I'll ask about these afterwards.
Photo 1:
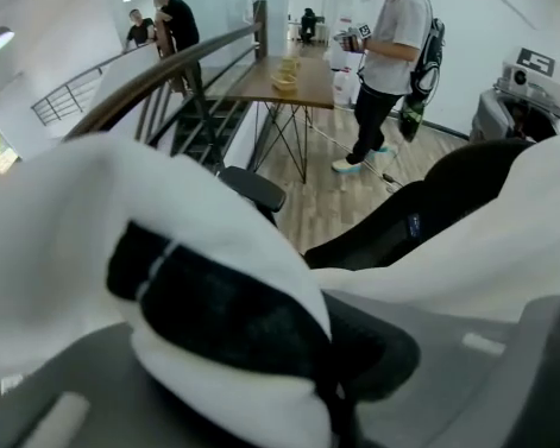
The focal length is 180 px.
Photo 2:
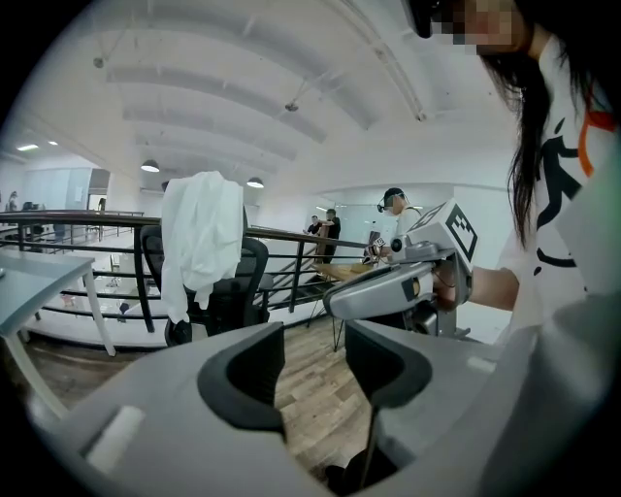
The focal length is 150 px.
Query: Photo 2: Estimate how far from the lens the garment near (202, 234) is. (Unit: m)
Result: 0.31 m
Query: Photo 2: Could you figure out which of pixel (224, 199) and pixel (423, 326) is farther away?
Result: pixel (224, 199)
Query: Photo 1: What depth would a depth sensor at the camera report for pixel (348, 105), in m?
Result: 2.02 m
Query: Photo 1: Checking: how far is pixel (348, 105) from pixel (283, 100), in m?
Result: 1.78 m
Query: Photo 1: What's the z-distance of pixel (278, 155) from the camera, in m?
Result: 1.66 m
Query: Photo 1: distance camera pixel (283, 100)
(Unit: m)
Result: 0.82 m
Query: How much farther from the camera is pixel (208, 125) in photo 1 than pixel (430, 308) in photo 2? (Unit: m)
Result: 0.84 m
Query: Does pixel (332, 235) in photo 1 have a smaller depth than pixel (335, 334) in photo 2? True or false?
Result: true
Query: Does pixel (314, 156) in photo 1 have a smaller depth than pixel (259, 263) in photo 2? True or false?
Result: false
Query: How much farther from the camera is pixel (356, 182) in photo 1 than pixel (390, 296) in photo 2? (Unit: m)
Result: 1.36 m
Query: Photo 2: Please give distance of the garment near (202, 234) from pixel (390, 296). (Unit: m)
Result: 0.40 m
